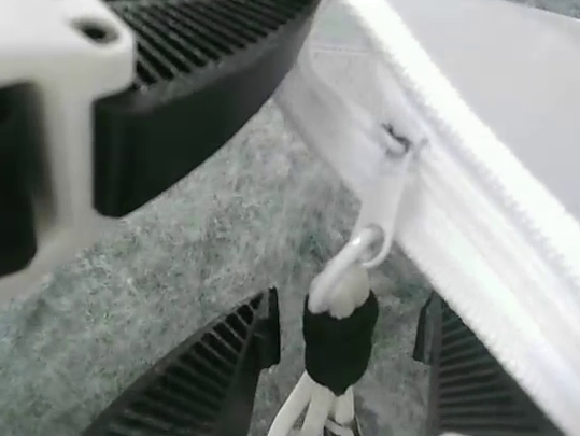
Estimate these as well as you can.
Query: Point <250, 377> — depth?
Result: 111 mm.
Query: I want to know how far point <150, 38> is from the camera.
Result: 80 mm.
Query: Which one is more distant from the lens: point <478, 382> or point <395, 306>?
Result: Point <395, 306>.
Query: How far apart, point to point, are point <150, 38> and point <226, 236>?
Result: 136 mm.
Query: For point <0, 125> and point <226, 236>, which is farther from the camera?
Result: Point <226, 236>.
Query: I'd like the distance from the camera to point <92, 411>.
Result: 181 mm.
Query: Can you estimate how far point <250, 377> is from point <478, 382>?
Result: 49 mm.
